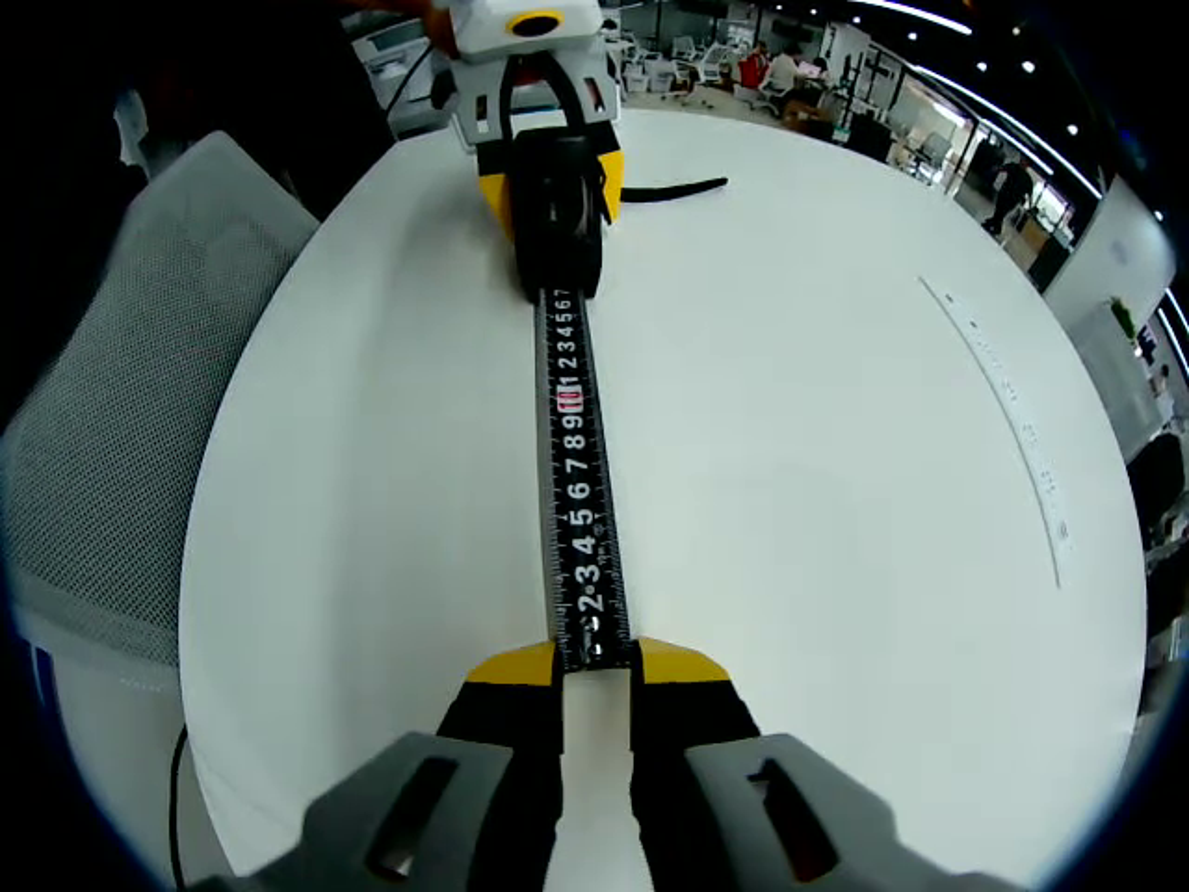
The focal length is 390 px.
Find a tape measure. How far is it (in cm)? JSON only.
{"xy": [584, 575], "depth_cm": 11.9}
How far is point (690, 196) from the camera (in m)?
0.267
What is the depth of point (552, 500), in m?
0.132
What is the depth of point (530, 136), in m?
0.145
